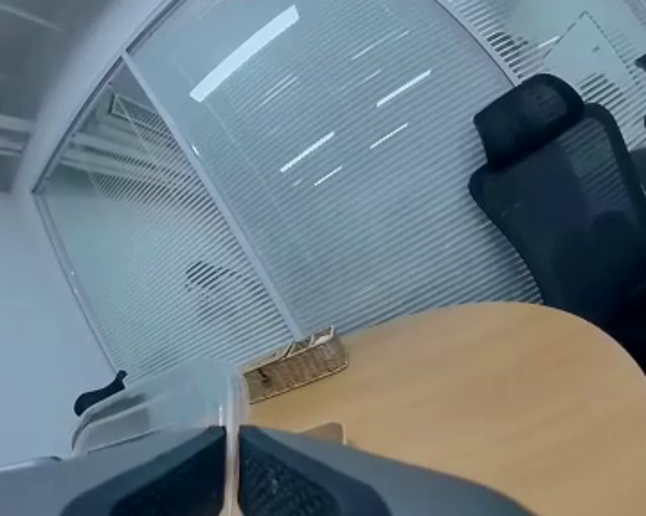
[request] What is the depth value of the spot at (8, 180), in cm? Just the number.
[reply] 111.5
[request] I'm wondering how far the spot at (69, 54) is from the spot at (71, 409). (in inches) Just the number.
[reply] 85.4
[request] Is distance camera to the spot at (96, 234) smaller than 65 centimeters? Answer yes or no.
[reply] No
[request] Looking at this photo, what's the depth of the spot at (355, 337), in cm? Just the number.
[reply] 90.7
